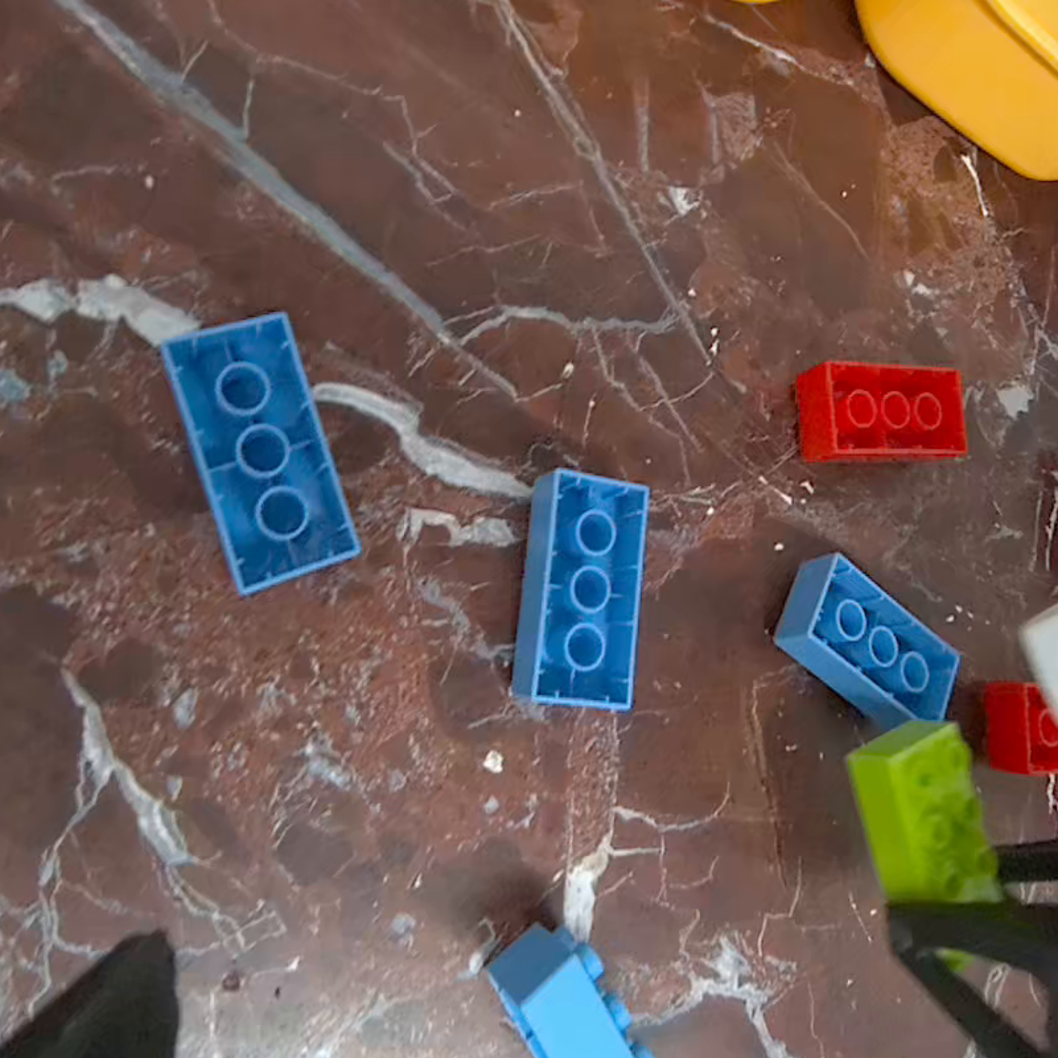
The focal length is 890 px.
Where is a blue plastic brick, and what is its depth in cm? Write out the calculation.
Pixel: (241, 395)
Edges: (198, 471), (323, 431)
Size in the image = sqrt((323 - 198)**2 + (471 - 431)**2) = 131 px
Actual size ~ 3.3 cm
Depth = focal length * actual size / size in the image = 890 * 3.3 / 131 = 22.4 cm
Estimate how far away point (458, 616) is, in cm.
27.1
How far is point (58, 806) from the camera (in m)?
0.222
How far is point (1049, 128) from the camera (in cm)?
36.0
